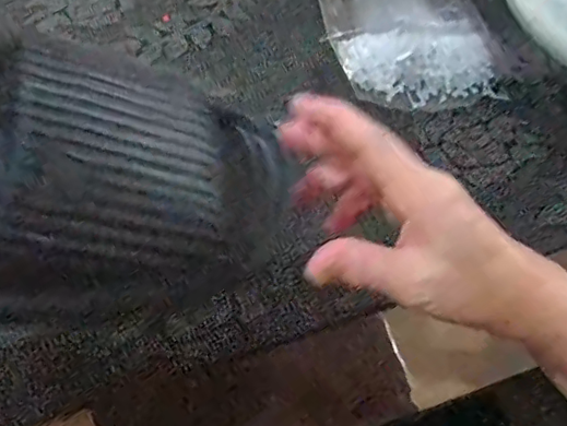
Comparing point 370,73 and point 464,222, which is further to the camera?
point 370,73

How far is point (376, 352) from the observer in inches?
15.16

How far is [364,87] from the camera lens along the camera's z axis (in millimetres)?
525

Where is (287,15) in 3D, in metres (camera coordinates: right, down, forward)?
(0.004, -0.181, 0.578)

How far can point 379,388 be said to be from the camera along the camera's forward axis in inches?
14.86

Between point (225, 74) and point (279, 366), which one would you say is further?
point (225, 74)

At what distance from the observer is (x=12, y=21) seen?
556mm

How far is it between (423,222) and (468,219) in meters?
0.022

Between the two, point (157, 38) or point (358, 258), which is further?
point (157, 38)

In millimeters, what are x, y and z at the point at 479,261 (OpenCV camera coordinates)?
(91, 23, 295)

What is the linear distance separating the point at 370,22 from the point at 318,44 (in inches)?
2.94

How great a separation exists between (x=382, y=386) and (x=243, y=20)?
36.1cm

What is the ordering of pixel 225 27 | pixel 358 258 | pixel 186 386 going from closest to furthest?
pixel 358 258 < pixel 186 386 < pixel 225 27

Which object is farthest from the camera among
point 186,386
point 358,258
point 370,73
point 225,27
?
point 225,27

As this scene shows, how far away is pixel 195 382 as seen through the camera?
37.0cm

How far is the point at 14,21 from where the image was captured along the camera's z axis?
556 mm

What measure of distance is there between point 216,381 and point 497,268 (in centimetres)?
17.6

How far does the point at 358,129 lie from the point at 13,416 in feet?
0.792

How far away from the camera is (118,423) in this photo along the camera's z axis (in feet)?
1.150

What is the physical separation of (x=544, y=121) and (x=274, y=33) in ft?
0.785

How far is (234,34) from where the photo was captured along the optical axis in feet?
1.858

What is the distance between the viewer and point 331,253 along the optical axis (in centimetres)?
29.4

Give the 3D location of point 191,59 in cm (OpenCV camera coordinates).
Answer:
(-8.0, -13.3, 54.0)
